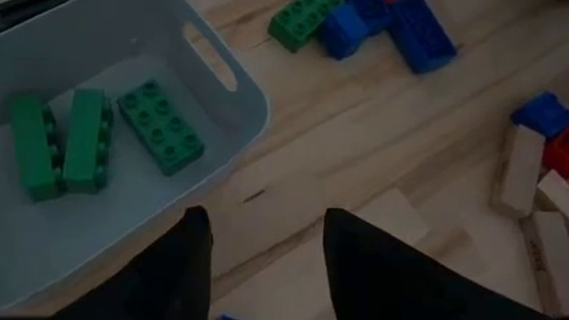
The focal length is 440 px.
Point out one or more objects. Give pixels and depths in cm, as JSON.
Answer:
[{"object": "white bin", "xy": [217, 146], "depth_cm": 32.4}]

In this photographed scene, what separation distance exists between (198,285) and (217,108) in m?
0.242

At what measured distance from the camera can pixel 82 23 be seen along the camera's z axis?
0.884 ft

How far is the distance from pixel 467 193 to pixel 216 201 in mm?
200

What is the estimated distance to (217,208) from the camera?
31.1 centimetres

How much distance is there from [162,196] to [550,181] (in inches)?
11.91

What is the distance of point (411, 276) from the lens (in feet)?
0.242

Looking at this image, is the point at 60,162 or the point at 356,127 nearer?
the point at 60,162

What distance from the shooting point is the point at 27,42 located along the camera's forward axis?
24.7cm

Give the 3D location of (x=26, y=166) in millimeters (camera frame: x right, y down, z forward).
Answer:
(-161, 4, 255)

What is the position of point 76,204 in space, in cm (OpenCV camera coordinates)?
(-14.3, 3.1, 28.5)

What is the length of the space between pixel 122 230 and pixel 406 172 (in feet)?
0.727

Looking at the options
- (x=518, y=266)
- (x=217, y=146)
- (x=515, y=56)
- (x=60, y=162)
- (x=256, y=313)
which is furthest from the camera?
(x=515, y=56)

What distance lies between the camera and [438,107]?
15.34 inches

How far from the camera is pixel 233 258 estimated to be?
0.989ft

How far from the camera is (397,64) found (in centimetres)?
39.7

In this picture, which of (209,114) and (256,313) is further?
(209,114)

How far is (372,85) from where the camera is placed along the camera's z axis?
38.2 cm
